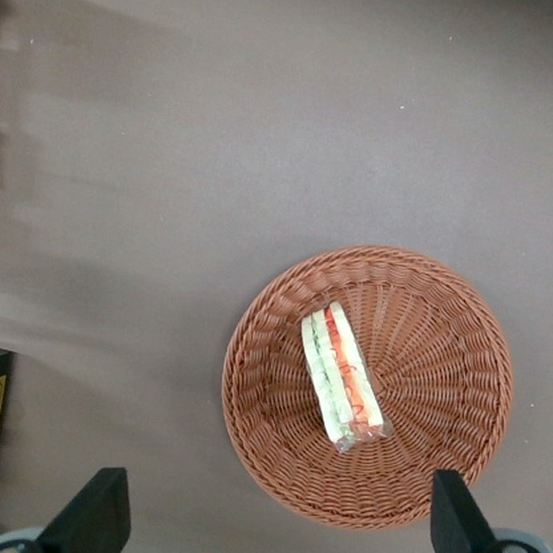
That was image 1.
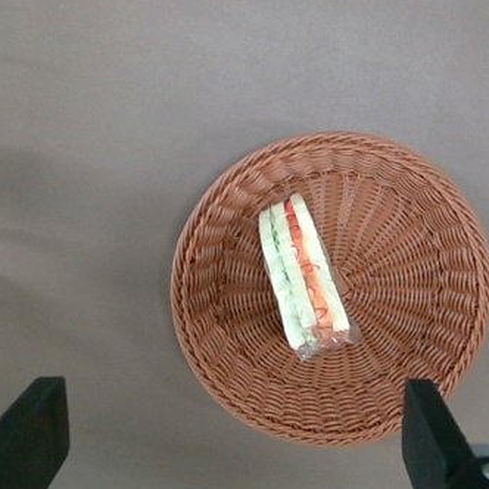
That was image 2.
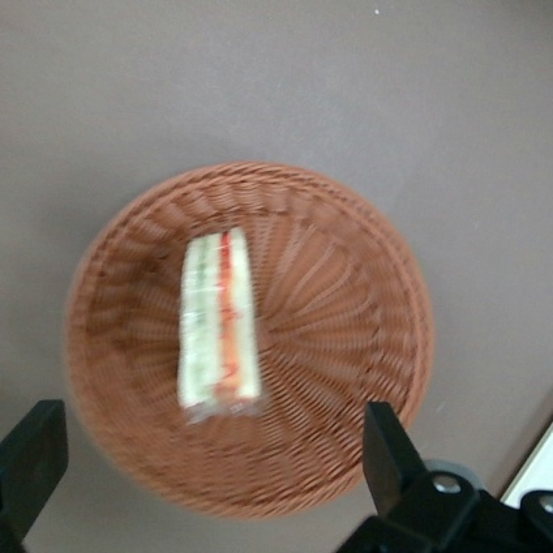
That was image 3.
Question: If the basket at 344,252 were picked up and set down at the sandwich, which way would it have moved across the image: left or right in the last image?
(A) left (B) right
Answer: (A)

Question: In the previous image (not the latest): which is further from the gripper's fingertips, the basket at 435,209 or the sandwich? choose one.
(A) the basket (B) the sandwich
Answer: (A)

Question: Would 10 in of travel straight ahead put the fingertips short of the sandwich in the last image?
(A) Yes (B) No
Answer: (B)

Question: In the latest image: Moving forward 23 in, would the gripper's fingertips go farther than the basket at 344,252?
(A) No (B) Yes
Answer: (B)

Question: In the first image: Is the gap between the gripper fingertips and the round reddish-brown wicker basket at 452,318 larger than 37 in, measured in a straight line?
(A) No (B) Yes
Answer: (A)

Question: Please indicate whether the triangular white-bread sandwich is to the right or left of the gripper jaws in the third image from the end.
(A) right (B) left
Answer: (A)

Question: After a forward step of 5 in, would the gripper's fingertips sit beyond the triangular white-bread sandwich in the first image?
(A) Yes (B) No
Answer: (B)

